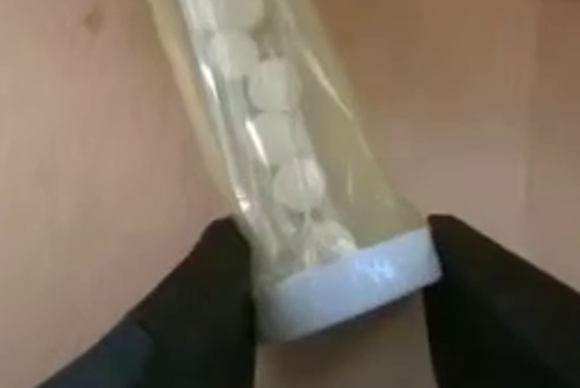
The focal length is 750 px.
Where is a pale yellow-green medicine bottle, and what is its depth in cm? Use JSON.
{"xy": [262, 111], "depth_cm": 10.3}
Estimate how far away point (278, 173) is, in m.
0.102
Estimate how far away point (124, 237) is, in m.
0.113
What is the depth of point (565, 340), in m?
0.071
